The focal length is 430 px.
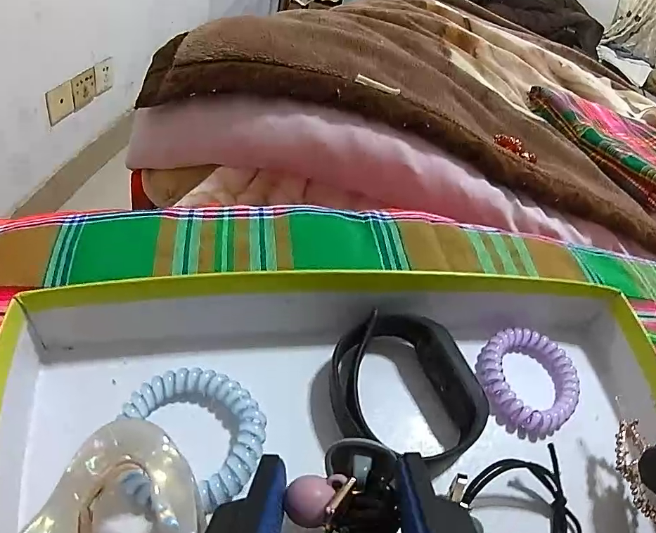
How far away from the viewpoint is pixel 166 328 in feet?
0.515

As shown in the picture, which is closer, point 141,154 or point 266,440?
point 266,440

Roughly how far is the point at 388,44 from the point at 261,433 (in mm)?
451

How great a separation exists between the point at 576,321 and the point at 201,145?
32.4 centimetres

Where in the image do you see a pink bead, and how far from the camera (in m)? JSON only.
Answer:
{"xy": [308, 499], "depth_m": 0.102}

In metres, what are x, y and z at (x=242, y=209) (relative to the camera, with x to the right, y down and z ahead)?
(-0.044, -0.031, 0.224)

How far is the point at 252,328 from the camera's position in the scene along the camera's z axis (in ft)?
0.542

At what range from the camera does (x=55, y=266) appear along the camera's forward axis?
0.592 ft

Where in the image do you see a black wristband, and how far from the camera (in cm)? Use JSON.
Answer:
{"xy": [415, 378], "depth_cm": 16.8}

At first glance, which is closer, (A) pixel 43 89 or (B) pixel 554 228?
(B) pixel 554 228

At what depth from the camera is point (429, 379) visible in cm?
16.5

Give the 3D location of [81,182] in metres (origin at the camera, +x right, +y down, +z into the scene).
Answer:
(-0.657, -0.256, 1.023)

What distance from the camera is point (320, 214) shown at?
0.228 m

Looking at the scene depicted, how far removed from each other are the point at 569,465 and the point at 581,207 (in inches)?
12.30

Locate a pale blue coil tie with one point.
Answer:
(211, 417)

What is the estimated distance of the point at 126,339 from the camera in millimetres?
155

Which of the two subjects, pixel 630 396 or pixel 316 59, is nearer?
pixel 630 396

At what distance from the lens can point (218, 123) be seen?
35.5 centimetres

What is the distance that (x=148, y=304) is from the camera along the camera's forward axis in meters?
0.150

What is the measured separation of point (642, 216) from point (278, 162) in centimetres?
40.3
